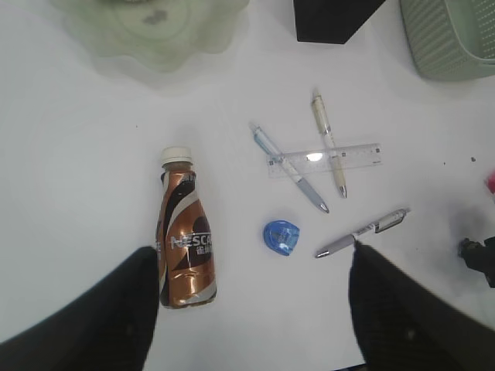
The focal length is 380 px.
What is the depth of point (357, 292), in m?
0.112
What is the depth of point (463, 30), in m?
0.588
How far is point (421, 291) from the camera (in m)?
0.090
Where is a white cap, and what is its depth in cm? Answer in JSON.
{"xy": [172, 154], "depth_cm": 40.3}
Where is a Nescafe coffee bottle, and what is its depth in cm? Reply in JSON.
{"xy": [184, 251], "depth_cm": 37.3}
